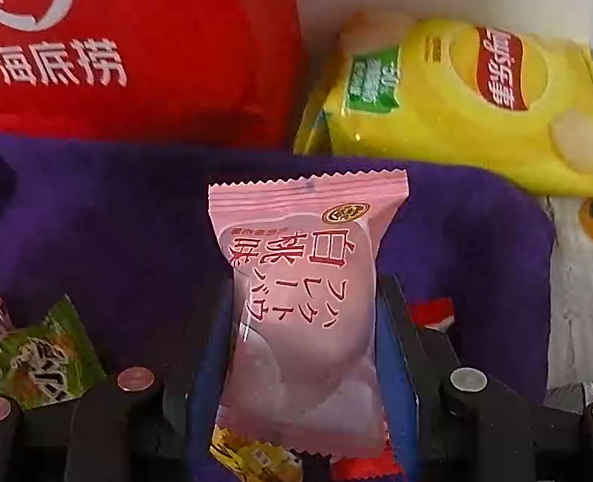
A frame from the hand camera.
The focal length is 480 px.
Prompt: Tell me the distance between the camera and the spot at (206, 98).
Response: 21.6cm.

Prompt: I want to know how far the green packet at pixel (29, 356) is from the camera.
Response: 18.1cm.

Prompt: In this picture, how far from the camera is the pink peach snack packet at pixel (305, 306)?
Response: 11.1cm.

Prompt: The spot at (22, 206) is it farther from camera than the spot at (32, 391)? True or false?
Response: True.

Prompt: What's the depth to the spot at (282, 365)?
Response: 10.8cm.

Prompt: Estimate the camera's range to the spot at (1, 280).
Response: 24.7cm.

